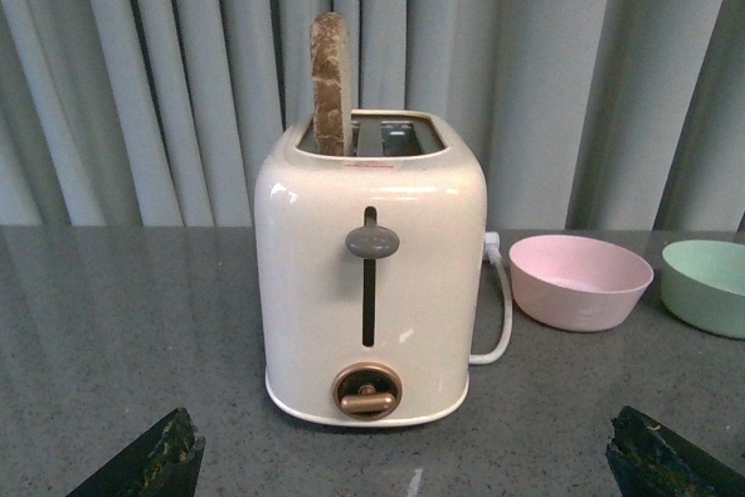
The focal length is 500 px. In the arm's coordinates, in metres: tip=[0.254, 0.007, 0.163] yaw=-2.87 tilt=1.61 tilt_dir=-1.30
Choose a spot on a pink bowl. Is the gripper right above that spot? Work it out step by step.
Pink bowl: pixel (573, 296)
Spot straight below the gripper: below the picture
Gap right in the picture ≈ 0.168 m
Gap up in the picture ≈ 0.268 m
Picture right, in the arm's axes = (cos(yaw), sin(yaw)) = (cos(-2.87), sin(-2.87)) = (-0.963, -0.268)
Picture up, in the arm's axes = (-sin(yaw), cos(yaw)) = (0.268, -0.963)
Move = gap right * picture right + gap up * picture up = 0.168 * (-0.963, -0.268) + 0.268 * (0.268, -0.963) = (-0.090, -0.303) m
Target = tip + move = (0.254, 0.007) + (-0.090, -0.303) = (0.164, -0.296) m
Length of the move = sqrt((-0.090)^2 + (-0.303)^2) = 0.316 m
Lined up (within 0.02 m)? 0.316 >= 0.02, so no
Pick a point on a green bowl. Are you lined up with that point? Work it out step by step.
Green bowl: pixel (712, 308)
Spot straight below the gripper: below the picture
Gap right in the picture ≈ 0.287 m
Gap up in the picture ≈ 0.275 m
Picture right, in the arm's axes = (cos(yaw), sin(yaw)) = (cos(-2.87), sin(-2.87)) = (-0.963, -0.268)
Picture up, in the arm's axes = (-sin(yaw), cos(yaw)) = (0.268, -0.963)
Move = gap right * picture right + gap up * picture up = 0.287 * (-0.963, -0.268) + 0.275 * (0.268, -0.963) = (-0.203, -0.342) m
Target = tip + move = (0.254, 0.007) + (-0.203, -0.342) = (0.051, -0.335) m
Length of the move = sqrt((-0.203)^2 + (-0.342)^2) = 0.398 m
Lined up (within 0.02 m)? 0.398 >= 0.02, so no
